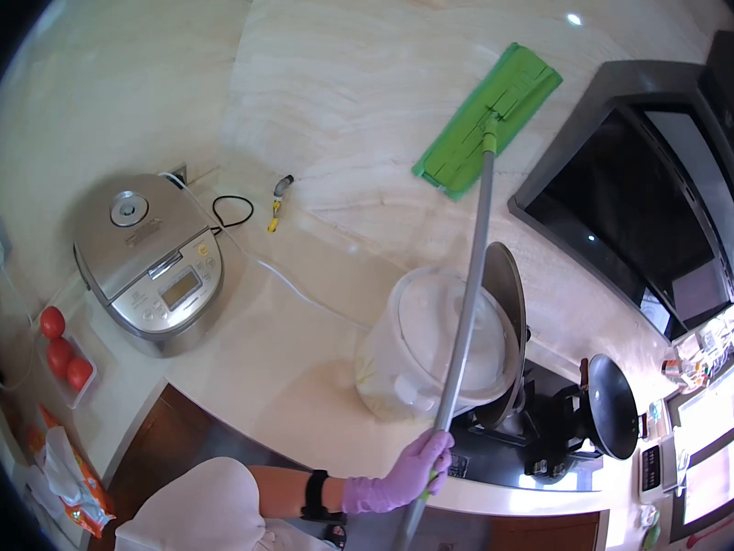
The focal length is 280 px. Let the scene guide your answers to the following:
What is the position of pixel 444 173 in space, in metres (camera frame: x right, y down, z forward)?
(0.172, -0.230, 0.590)

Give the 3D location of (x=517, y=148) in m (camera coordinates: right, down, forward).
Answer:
(0.332, -0.285, 0.518)

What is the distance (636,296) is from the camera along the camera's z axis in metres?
1.239

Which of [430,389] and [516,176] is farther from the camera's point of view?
[516,176]

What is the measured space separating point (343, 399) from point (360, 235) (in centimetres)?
46.0

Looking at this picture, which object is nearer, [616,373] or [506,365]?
[506,365]

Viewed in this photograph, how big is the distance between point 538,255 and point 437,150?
0.391m

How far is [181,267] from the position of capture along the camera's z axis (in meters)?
0.392

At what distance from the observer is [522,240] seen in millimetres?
652

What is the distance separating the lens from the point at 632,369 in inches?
30.54

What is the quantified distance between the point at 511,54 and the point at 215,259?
0.695 metres

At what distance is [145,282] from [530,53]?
809 mm

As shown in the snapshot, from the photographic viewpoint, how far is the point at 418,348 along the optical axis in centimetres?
40.8

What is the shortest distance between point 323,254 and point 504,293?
0.507 metres

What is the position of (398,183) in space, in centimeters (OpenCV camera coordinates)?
(7.7, -23.0, 68.0)

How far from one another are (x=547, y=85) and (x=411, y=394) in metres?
0.641

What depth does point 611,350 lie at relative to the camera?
2.480 ft

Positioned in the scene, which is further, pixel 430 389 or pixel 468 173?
pixel 468 173

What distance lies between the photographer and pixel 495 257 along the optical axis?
0.530 metres

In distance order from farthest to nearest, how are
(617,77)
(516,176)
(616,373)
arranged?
1. (616,373)
2. (516,176)
3. (617,77)

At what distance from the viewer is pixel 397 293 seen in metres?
0.470

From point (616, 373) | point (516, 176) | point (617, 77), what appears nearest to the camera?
point (617, 77)

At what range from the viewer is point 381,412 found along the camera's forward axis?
509 millimetres
